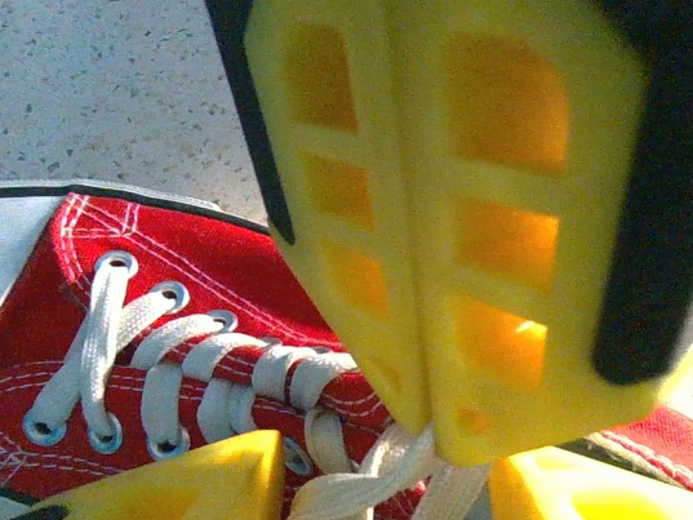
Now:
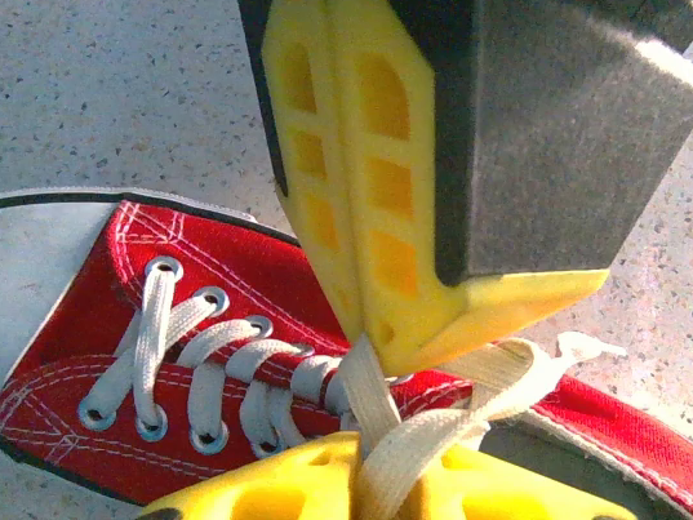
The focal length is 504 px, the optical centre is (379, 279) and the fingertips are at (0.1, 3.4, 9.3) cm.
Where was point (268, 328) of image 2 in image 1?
[232, 322]
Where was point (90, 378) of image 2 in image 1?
[35, 388]
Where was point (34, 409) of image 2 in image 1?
out of view
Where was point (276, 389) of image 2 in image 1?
[237, 387]
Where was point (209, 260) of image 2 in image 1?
[167, 252]
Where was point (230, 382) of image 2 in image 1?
[187, 383]
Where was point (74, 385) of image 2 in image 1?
[17, 396]
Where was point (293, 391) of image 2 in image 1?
[255, 389]
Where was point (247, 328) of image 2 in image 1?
[208, 323]
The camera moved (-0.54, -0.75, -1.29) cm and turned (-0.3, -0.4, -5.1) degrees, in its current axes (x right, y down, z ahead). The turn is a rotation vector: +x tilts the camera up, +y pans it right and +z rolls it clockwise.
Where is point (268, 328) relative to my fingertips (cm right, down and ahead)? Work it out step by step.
Match in image 1: (232, 322)
Lens distortion: small
With the camera's turn undone = (232, 322) rotated by (0.3, 0.4, 5.1) degrees = (233, 306)
Disparity in x = 233 - 268 = -35 px
Pixels from centre = 233 - 379 = -146 px
Depth = (focal length × move right - pixels from centre × move ahead) / disparity = (504 × (-0.54) - (-146) × (-1.29)) / (-35) = (-272.16 - 188.34) / (-35) = -460.5 / (-35) = 13.2 cm
Right of the camera = (x - centre x) × depth / focal length = (268 - 379) × 13.2 / 504 = -2.9 cm
Down from the camera = (y - centre y) × depth / focal length = (328 - 279) × 13.2 / 504 = 1.3 cm
From the fingertips = (right, down, depth) - fingertips = (-2.9, 1.3, 13.2) - (0.1, 3.4, 9.3) = (-3.0, -2.1, 3.9) cm
If I closed now, would that point be between the fingertips? no
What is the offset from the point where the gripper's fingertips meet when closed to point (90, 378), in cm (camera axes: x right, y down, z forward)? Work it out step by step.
Match in image 1: (35, 388)
Lens distortion: small
With the camera's turn undone = (35, 388) rotated by (0.3, 0.4, 5.1) degrees = (32, 354)
Disparity in x = 32 - 90 = -58 px
Pixels from centre = 32 - 379 = -347 px
Depth = (focal length × move right - pixels from centre × move ahead) / disparity = (504 × (-0.54) - (-347) × (-1.29)) / (-58) = (-272.16 - 447.63) / (-58) = -719.79 / (-58) = 12.4 cm
Right of the camera = (x - centre x) × depth / focal length = (90 - 379) × 12.4 / 504 = -7.1 cm
Down from the camera = (y - centre y) × depth / focal length = (378 - 279) × 12.4 / 504 = 2.4 cm
From the fingertips = (right, down, depth) - fingertips = (-7.1, 2.4, 12.4) - (0.1, 3.4, 9.3) = (-7.2, -1.0, 3.1) cm
If I closed now, would that point be between the fingertips? no
